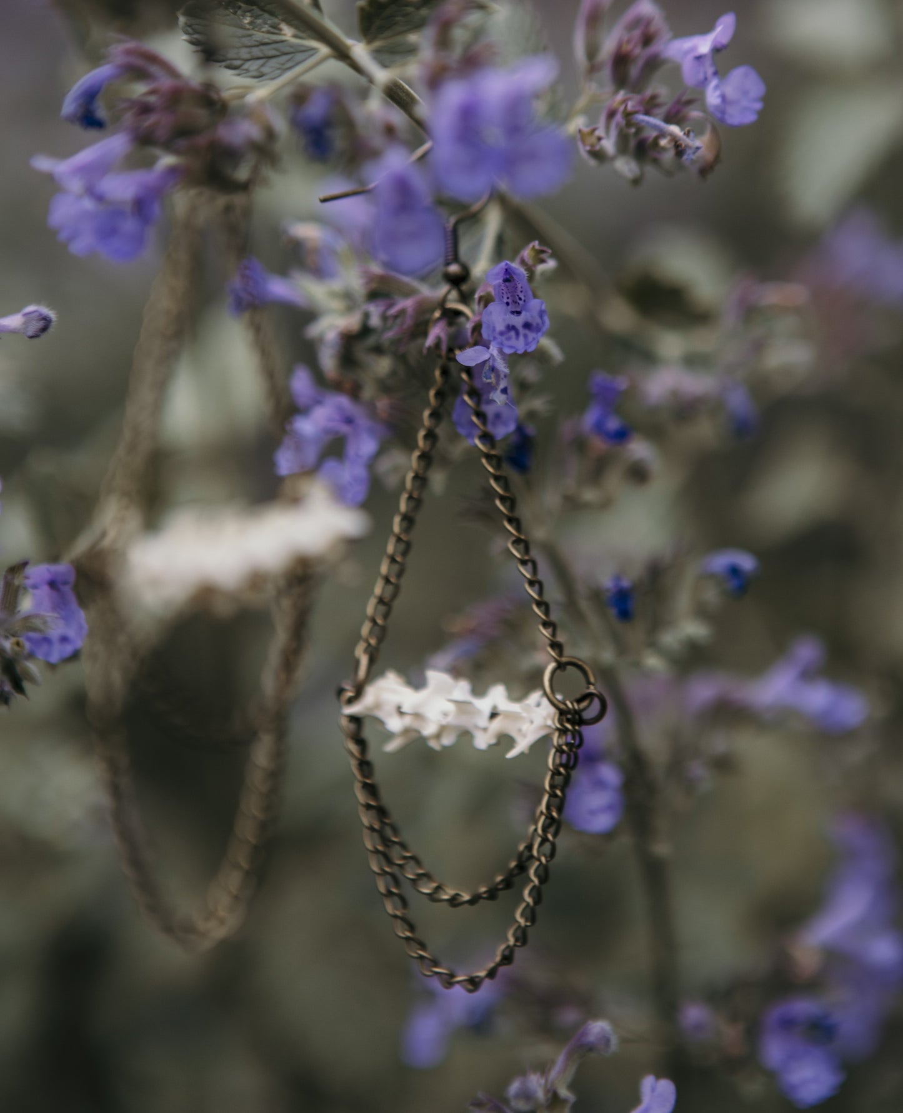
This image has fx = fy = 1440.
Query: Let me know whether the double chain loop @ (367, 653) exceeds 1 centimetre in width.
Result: Yes
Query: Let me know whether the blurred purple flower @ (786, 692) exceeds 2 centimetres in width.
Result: No
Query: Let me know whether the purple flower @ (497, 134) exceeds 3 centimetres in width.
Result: No
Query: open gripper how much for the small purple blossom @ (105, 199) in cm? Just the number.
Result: 1.3
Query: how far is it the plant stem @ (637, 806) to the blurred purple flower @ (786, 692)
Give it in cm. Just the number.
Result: 3.0
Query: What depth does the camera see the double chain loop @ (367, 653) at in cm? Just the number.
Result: 14.8
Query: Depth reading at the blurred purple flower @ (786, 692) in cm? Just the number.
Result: 19.0
